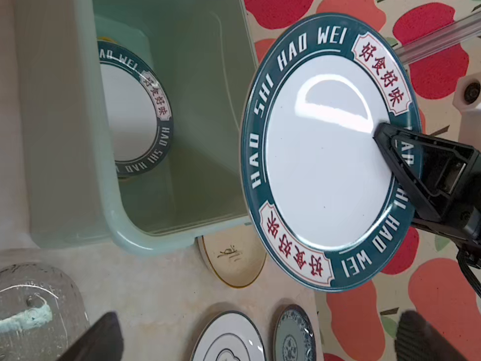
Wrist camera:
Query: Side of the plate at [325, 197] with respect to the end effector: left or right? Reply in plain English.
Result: To reach the plate at [325, 197], the hand has to go right.
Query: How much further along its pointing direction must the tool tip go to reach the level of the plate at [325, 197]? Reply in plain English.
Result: Along the tool axis, the plate at [325, 197] sits beyond the tool tip by 14 centimeters.
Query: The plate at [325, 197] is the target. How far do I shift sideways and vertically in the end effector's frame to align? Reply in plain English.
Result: The alignment correction needed for the plate at [325, 197] in the gripper frame is 5 centimeters right and 6 centimeters down.
